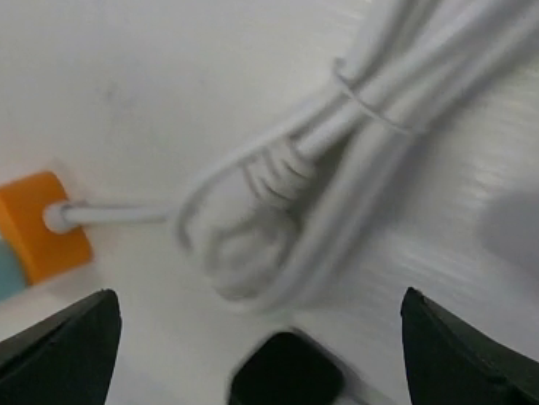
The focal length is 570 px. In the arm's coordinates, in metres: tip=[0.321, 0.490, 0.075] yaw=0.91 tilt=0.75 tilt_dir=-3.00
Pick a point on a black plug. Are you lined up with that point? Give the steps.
Black plug: at (287, 385)
Where the gripper would land, going straight down: (348, 245)
Error right in the picture ≈ -0.015 m
Error up in the picture ≈ -0.054 m
Picture right, in the arm's axes = (cos(yaw), sin(yaw)) = (cos(0.91), sin(0.91)) = (0.614, 0.790)
Picture up, in the arm's axes = (-sin(yaw), cos(yaw)) = (-0.790, 0.614)
Move = error right * picture right + error up * picture up = -0.015 * (0.614, 0.790) + (-0.054) * (-0.790, 0.614) = (0.033, -0.045) m
Target = tip + move = (0.321, 0.490) + (0.033, -0.045) = (0.354, 0.445) m
Distance to move = sqrt(0.033^2 + (-0.045)^2) = 0.056 m
Lined up (within 0.02 m)? 0.056 >= 0.02, so no
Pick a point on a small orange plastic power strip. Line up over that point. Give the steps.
Small orange plastic power strip: at (6, 213)
Where the gripper would land, going straight down: (348, 245)
Error right in the picture ≈ -0.152 m
Error up in the picture ≈ -0.011 m, ignoring height (the point only appears above the landing spot because of the viewpoint)
Picture right, in the arm's axes = (cos(yaw), sin(yaw)) = (cos(0.91), sin(0.91)) = (0.614, 0.790)
Picture up, in the arm's axes = (-sin(yaw), cos(yaw)) = (-0.790, 0.614)
Move = error right * picture right + error up * picture up = -0.152 * (0.614, 0.790) + (-0.011) * (-0.790, 0.614) = (-0.085, -0.127) m
Target = tip + move = (0.321, 0.490) + (-0.085, -0.127) = (0.236, 0.363) m
Distance to move = sqrt((-0.085)^2 + (-0.127)^2) = 0.153 m
Lined up to begin with (within 0.02 m)? 0.153 >= 0.02, so no
